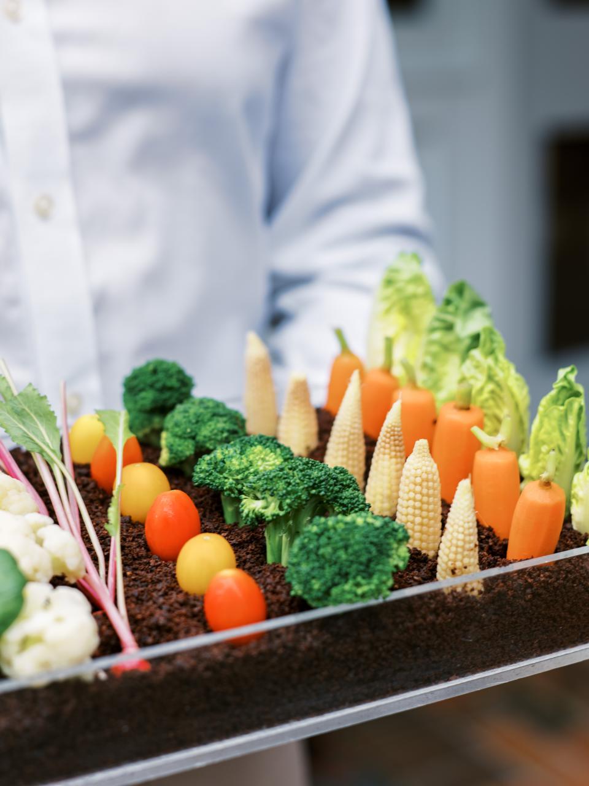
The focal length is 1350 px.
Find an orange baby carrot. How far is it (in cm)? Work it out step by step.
Location: (496, 479)
Endpoints: (499, 536), (504, 418)
Size in the image = √((504 − 499)² + (536 − 418)²) = 118 px
True size ≈ 5.7 cm
Depth = focal length × true size / size in the image = 1350 × 5.7 / 118 = 65.2 cm
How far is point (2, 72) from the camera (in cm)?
82.1
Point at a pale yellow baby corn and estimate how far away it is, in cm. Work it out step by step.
Location: (421, 500)
Endpoints: (418, 439), (428, 556)
Size in the image = √((428 − 418)² + (556 − 439)²) = 117 px
True size ≈ 5.4 cm
Depth = focal length × true size / size in the image = 1350 × 5.4 / 117 = 62.3 cm
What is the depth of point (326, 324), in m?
0.916
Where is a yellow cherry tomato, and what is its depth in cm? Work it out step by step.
Location: (142, 489)
Endpoints: (131, 517), (150, 463)
Size in the image = √((150 − 131)² + (517 − 463)²) = 57 px
True size ≈ 2.8 cm
Depth = focal length × true size / size in the image = 1350 × 2.8 / 57 = 66.3 cm
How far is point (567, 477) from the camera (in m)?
0.667
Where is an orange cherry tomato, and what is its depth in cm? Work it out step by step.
Location: (171, 524)
Endpoints: (160, 558), (182, 491)
Size in the image = √((182 − 160)² + (558 − 491)²) = 71 px
True size ≈ 3.3 cm
Depth = focal length × true size / size in the image = 1350 × 3.3 / 71 = 62.7 cm
